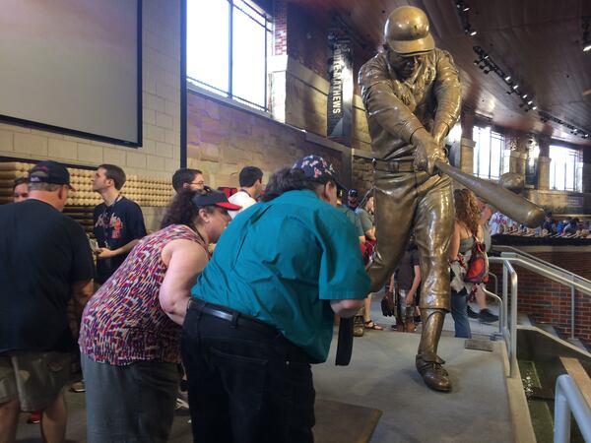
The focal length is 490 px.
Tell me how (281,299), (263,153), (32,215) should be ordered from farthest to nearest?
(263,153)
(32,215)
(281,299)

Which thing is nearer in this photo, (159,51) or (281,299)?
(281,299)

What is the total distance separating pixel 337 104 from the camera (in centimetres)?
1290

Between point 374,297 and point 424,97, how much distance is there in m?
6.03

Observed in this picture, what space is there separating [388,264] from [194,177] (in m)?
1.99

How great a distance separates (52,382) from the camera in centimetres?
228

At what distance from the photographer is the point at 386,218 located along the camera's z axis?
3174 mm

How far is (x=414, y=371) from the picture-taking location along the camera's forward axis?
3.22m

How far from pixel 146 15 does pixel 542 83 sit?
15.6 metres

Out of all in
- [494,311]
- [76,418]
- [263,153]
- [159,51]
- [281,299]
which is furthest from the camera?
[263,153]

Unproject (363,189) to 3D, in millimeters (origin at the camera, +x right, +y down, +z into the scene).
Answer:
(1950, -912, 13953)

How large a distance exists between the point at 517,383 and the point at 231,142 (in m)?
6.76

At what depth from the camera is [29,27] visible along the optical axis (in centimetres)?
462

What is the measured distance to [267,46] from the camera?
35.9ft

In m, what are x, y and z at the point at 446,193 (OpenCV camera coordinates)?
(0.95, -0.18, 3.08)

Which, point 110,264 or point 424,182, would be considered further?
point 110,264

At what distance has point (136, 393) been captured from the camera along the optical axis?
6.29 ft

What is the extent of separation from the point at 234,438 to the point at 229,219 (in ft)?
3.09

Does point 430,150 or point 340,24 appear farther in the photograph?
point 340,24

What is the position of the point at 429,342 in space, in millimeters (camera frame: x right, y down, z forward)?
(807, 724, 2941)

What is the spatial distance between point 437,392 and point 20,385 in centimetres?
218

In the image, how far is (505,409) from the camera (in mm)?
2625

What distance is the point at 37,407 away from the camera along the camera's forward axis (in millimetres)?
2229
